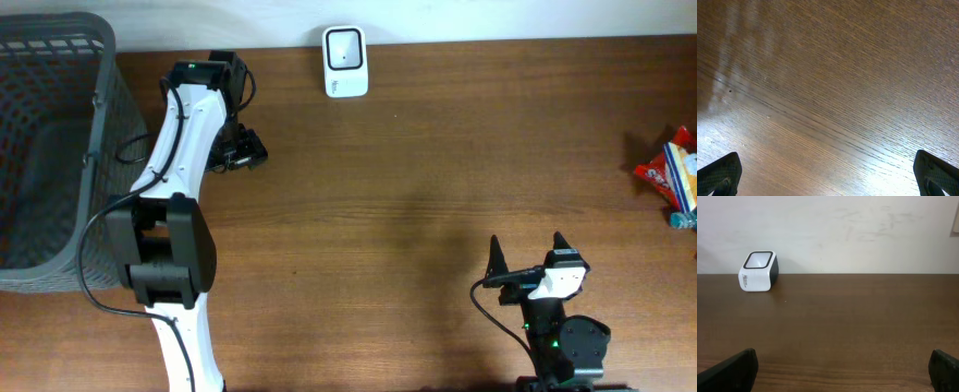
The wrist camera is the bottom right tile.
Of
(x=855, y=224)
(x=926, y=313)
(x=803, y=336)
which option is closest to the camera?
(x=803, y=336)

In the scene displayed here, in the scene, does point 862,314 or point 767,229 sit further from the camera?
point 767,229

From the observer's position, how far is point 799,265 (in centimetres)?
64.1

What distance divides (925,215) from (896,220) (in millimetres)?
88

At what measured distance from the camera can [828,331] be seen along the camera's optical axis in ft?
1.215

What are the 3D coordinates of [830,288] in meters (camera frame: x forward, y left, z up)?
(0.540, -0.007, 0.017)

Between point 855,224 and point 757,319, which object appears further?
point 855,224

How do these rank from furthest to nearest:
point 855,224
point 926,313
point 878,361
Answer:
point 855,224, point 926,313, point 878,361

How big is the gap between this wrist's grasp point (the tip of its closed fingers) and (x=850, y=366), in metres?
0.216

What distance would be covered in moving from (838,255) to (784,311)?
281 mm

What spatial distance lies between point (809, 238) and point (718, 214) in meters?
0.298

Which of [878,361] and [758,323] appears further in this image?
[758,323]

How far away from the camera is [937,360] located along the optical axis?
0.083 m

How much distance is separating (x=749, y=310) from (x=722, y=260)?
321 millimetres

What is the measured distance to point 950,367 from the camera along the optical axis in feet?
0.239

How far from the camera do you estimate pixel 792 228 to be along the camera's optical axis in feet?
1.917

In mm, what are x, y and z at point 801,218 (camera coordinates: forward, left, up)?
(566, 82, 241)

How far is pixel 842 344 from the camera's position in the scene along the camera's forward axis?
0.335 m

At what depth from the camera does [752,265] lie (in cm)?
54.8

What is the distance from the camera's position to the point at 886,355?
0.302 metres

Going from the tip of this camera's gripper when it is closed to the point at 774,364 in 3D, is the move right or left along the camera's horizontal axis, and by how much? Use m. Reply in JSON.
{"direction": "left", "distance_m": 0.098}

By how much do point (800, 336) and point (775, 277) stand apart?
0.969 ft

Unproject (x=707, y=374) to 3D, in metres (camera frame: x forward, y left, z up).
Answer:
(0.069, 0.044, -0.030)

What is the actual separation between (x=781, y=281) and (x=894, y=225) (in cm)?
40.6

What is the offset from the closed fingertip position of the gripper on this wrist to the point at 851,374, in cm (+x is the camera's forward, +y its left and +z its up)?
(18.3, -2.9, -9.3)

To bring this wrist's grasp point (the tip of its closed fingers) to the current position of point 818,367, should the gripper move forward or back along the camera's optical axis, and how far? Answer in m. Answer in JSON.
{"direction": "forward", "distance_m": 0.199}

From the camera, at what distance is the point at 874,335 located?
0.349 meters
